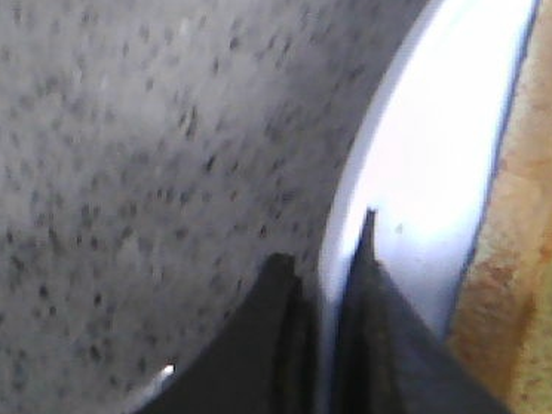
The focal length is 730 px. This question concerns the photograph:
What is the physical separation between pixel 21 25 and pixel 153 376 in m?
0.080

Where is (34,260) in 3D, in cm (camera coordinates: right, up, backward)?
(-4.9, -1.1, -15.7)

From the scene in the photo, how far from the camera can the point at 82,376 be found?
0.530ft

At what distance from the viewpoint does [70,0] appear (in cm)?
15.6

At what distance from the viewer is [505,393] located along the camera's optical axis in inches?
5.82

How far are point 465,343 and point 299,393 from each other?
0.060m

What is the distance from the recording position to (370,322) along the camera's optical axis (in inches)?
3.82

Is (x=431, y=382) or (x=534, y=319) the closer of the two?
(x=431, y=382)

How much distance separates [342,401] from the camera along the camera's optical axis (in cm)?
10.8

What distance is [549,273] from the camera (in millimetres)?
147

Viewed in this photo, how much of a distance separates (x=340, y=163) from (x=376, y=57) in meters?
0.029

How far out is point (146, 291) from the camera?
0.165 m

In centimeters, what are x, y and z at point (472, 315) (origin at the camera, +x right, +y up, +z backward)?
(4.2, -2.3, -15.5)

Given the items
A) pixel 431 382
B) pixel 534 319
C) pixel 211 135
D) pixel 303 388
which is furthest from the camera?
pixel 211 135

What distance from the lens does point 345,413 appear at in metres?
0.104

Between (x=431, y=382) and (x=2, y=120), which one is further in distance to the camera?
(x=2, y=120)

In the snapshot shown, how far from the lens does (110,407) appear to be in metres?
0.164

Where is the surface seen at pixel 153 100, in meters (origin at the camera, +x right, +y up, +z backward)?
(-0.027, 0.024, -0.162)

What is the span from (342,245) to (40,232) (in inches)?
2.85

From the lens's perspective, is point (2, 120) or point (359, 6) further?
point (359, 6)

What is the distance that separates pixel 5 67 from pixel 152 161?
3.5 centimetres

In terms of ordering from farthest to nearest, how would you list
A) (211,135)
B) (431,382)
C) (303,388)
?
(211,135), (303,388), (431,382)

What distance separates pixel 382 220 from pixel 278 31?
54mm
